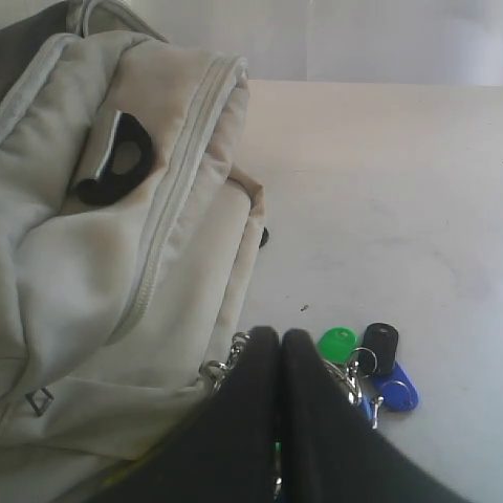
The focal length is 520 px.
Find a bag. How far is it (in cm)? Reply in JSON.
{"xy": [91, 303], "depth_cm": 18.4}
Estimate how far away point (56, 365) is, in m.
0.174
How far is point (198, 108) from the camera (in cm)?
26.2
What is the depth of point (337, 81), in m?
0.716
